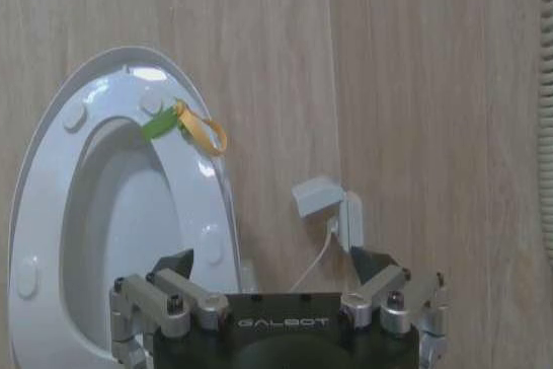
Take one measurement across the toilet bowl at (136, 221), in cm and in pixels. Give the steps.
Physical size ≈ 38.0 cm
Edges: (11, 221), (233, 221)
Size in the image = 233 - 11 = 222 px
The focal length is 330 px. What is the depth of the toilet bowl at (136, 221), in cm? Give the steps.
Distance = focal length * physical size / size in the image = 330 * 38.0 / 222 = 56.5 cm
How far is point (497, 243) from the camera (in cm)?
36.9
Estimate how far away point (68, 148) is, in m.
0.55
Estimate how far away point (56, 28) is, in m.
0.83
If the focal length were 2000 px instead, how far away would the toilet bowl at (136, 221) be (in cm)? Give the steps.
Distance = focal length * physical size / size in the image = 2000 * 38.0 / 222 = 342.3 cm
